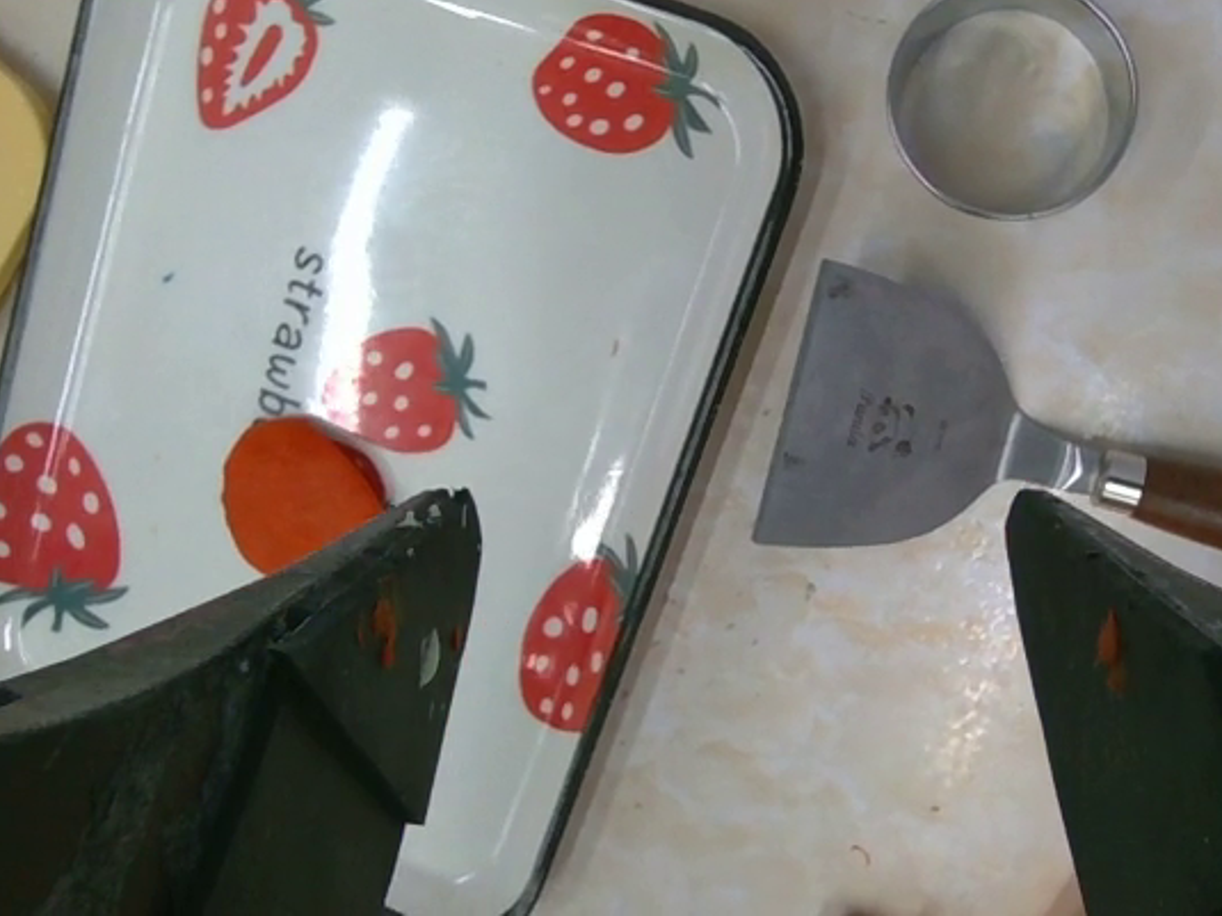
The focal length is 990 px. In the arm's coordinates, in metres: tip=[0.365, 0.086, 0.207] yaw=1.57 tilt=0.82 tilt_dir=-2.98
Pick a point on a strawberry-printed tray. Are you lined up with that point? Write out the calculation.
Strawberry-printed tray: at (428, 161)
Where the gripper would land if lowered straight down: (833, 411)
Error right in the image: about -0.148 m
Error up in the image: about 0.084 m
Image right, in the arm's axes = (cos(yaw), sin(yaw)) = (cos(1.57), sin(1.57)) = (0.001, 1.000)
Image up, in the arm's axes = (-sin(yaw), cos(yaw)) = (-1.000, 0.001)
Move = error right * image right + error up * image up = -0.148 * (0.001, 1.000) + 0.084 * (-1.000, 0.001) = (-0.084, -0.148) m
Goal = tip + move = (0.365, 0.086) + (-0.084, -0.148) = (0.281, -0.062) m
Length of the move = sqrt((-0.084)^2 + (-0.148)^2) = 0.170 m
Lined up (within 0.02 m)? 0.170 >= 0.02, so no
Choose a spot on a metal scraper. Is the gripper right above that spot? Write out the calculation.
Metal scraper: at (905, 426)
Where the gripper would land if lowered straight down: (833, 411)
Error right in the image: about 0.022 m
Error up in the image: about -0.005 m
Image right, in the arm's axes = (cos(yaw), sin(yaw)) = (cos(1.57), sin(1.57)) = (0.001, 1.000)
Image up, in the arm's axes = (-sin(yaw), cos(yaw)) = (-1.000, 0.001)
Move = error right * image right + error up * image up = 0.022 * (0.001, 1.000) + (-0.005) * (-1.000, 0.001) = (0.005, 0.022) m
Goal = tip + move = (0.365, 0.086) + (0.005, 0.022) = (0.370, 0.108) m
Length of the move = sqrt(0.005^2 + 0.022^2) = 0.023 m
Lined up (within 0.02 m)? 0.023 >= 0.02, so no
